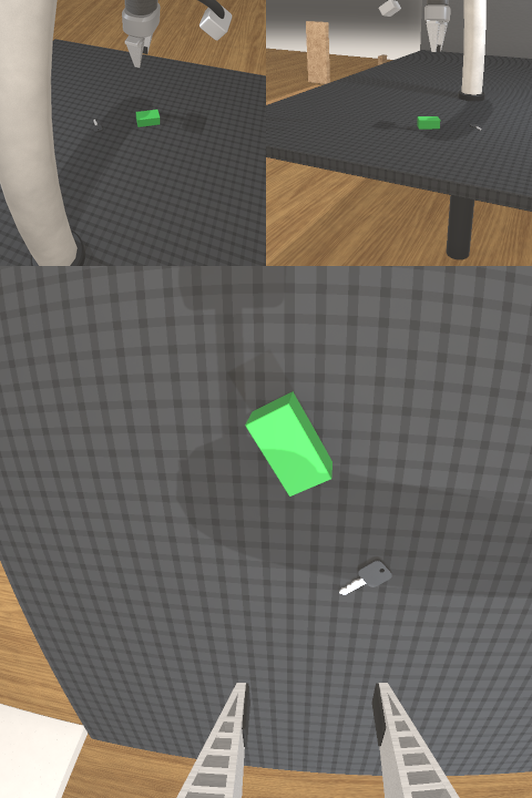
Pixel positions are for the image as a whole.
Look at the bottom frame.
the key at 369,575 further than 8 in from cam yep
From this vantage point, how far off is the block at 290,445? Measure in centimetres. Roughly 27.7 cm.
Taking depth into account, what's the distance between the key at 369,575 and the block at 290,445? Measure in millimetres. Roughly 131 mm.
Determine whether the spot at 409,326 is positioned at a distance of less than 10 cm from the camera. nope
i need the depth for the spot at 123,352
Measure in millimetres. Approximately 283 mm.
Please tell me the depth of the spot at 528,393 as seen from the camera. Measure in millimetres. Maybe 255 mm.
